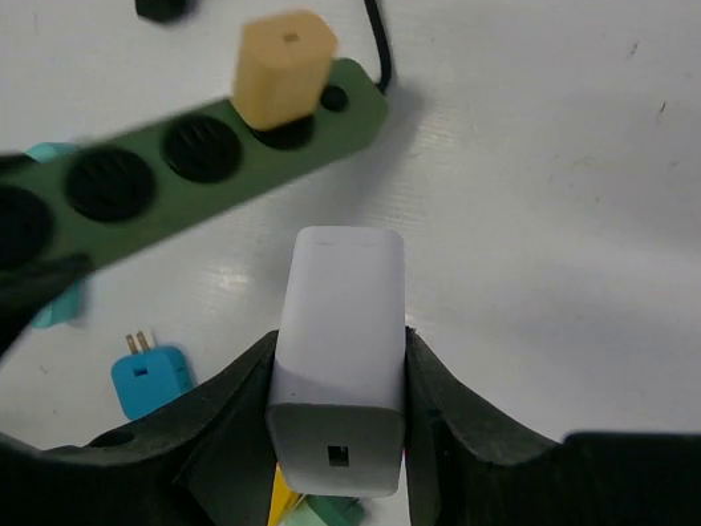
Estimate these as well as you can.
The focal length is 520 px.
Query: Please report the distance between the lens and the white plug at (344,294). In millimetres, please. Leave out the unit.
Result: 130
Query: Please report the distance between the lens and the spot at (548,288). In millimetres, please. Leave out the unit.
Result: 314
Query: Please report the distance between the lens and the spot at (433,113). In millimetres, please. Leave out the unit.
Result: 324
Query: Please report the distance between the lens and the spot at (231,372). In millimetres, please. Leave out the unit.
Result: 109
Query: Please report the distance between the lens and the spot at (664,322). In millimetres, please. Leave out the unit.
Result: 293
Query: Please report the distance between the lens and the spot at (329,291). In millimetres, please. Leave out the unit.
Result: 131
